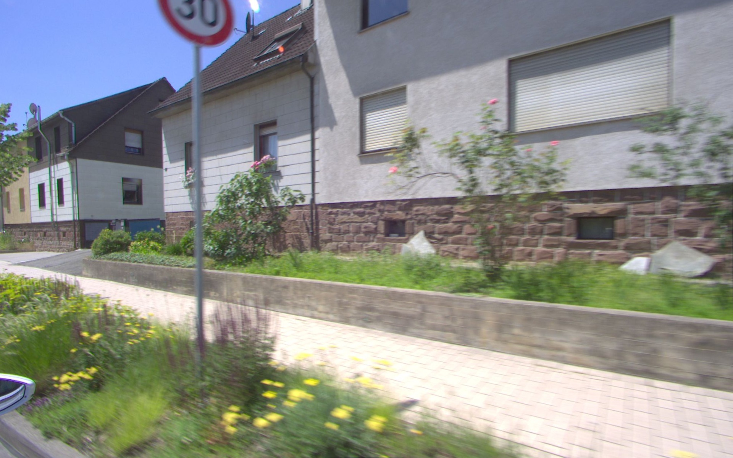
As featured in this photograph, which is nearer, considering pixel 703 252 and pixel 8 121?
pixel 703 252

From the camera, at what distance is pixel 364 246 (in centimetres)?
878

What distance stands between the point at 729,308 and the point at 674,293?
0.39 meters

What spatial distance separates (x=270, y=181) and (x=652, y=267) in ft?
27.4

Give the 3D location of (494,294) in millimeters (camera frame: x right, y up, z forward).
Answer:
(1559, -696, 4600)

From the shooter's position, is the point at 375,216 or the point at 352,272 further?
the point at 375,216

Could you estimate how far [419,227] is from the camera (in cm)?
788

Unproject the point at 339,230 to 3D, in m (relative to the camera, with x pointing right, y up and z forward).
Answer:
(-0.68, 0.13, 9.15)

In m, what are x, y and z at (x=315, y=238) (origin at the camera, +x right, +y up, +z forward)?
(-1.32, -0.05, 9.67)

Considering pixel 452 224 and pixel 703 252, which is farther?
pixel 452 224

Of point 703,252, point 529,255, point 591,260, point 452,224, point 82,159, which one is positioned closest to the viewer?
point 703,252

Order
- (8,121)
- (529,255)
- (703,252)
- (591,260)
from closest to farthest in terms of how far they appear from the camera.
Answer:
1. (703,252)
2. (591,260)
3. (529,255)
4. (8,121)

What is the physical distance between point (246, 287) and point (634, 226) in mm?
6564

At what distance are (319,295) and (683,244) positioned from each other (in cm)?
538

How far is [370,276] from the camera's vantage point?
589 centimetres

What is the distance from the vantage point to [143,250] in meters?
11.5

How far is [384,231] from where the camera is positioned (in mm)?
8431

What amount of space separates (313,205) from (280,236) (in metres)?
1.57

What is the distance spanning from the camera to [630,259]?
18.7 feet

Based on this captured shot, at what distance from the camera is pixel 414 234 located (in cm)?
794

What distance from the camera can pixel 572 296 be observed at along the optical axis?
4.39 m

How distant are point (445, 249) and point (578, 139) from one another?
294 cm

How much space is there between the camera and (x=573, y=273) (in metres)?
4.71
